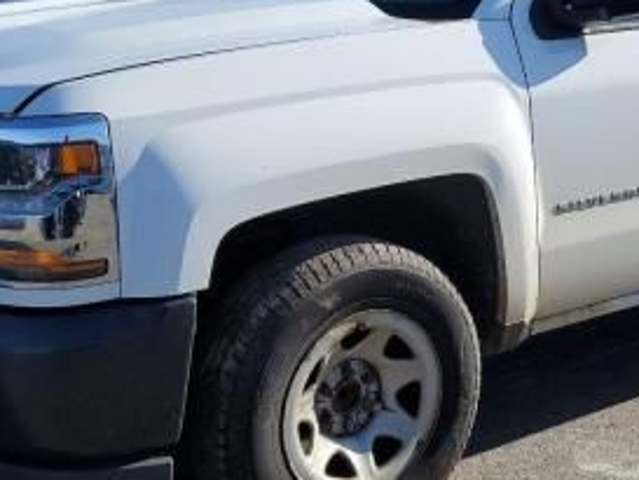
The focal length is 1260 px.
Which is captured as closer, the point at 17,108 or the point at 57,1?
the point at 17,108

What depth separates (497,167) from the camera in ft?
11.8

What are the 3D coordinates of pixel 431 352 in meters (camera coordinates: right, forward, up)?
(0.32, 3.59, -0.32)

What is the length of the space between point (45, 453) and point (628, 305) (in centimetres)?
205

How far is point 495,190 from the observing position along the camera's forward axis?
361cm

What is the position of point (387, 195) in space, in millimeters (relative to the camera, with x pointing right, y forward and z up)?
(197, 3639, 129)

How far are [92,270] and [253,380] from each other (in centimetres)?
50

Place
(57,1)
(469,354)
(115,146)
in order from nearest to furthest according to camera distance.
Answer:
1. (115,146)
2. (469,354)
3. (57,1)

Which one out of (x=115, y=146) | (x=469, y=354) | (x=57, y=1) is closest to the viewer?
(x=115, y=146)

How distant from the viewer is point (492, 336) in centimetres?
386

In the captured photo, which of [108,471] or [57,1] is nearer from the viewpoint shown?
[108,471]

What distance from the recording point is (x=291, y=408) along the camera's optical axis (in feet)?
11.0

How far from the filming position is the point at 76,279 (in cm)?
302

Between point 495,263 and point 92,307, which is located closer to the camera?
point 92,307

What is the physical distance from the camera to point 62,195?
2974 mm

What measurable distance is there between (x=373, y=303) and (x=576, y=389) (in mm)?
1709

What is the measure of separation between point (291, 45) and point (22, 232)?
0.87m

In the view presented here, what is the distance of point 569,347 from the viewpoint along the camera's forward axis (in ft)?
17.5

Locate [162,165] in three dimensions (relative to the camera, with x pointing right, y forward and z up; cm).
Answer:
(-37, 303, 18)

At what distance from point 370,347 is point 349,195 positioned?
17.0 inches

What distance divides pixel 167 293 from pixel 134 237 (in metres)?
0.16

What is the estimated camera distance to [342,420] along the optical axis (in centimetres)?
357

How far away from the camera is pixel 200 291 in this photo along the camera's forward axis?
3212mm
